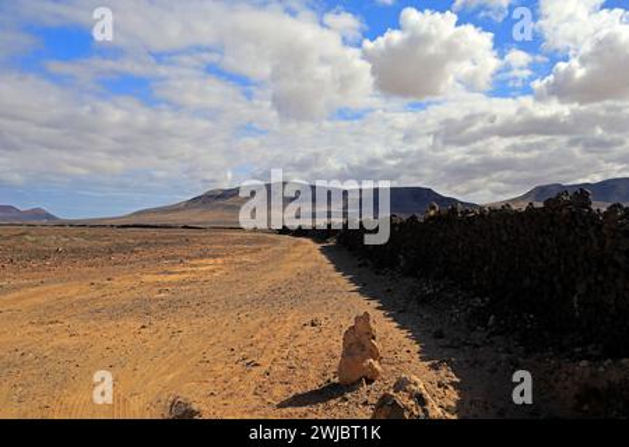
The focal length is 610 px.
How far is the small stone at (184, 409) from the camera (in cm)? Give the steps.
Edges: (167, 412), (200, 412)
True size ≈ 35.2 cm
Size in pixels = 200 - 167 = 33 px
Distance from the camera = focal length · true size / size in pixels = 610 · 35.2 / 33 = 650.7 cm
